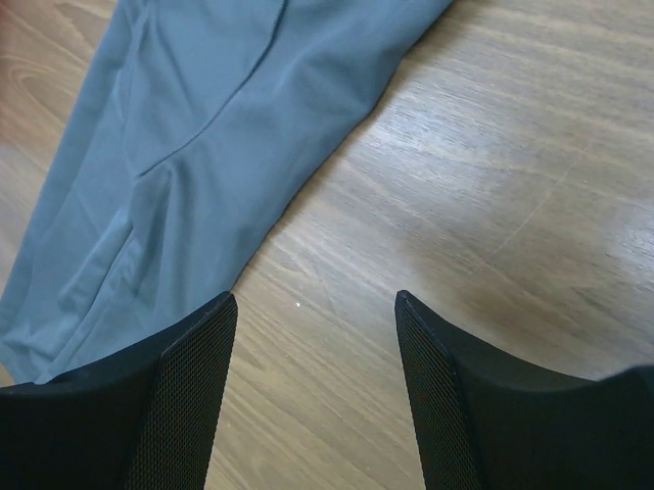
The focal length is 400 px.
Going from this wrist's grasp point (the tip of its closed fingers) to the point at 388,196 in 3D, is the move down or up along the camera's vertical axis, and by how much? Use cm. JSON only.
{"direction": "up", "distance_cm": 4.4}

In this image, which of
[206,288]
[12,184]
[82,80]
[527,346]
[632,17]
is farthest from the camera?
[12,184]

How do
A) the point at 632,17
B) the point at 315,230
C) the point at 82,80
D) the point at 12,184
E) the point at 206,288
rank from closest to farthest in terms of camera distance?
the point at 632,17, the point at 315,230, the point at 206,288, the point at 82,80, the point at 12,184

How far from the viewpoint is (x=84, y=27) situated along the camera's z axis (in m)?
0.314

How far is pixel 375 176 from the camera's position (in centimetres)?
19.7

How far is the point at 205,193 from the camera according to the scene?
0.242 meters

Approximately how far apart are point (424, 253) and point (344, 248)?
43mm

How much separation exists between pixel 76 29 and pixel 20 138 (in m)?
0.141

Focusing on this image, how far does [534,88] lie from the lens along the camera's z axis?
0.515 ft

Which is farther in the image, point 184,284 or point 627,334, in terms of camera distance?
point 184,284

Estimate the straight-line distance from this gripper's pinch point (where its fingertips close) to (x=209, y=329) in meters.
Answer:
0.043

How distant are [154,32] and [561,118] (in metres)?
0.247

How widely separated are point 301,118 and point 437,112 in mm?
67

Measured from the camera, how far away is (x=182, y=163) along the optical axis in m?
0.242

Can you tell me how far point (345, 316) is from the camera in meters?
0.216

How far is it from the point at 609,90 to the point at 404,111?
0.261 ft

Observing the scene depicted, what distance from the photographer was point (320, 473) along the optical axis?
23.7 cm

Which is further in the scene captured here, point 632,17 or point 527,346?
point 527,346

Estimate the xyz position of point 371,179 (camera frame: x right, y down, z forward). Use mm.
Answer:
(21, -34, 199)

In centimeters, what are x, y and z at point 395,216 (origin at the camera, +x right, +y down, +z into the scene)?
(3.2, -1.5, 19.4)

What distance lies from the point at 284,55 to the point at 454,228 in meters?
0.122

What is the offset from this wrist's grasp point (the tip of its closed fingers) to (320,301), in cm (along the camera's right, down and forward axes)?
(0.1, 1.1, 7.4)

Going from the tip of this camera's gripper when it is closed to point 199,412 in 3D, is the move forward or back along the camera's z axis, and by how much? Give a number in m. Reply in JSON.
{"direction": "back", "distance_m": 0.040}

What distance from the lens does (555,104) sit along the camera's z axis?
154 millimetres

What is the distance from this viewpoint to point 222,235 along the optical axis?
9.55 inches

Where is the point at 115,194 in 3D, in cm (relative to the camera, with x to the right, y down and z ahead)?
(-16.6, -4.1, 30.9)

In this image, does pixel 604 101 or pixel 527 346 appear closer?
pixel 604 101
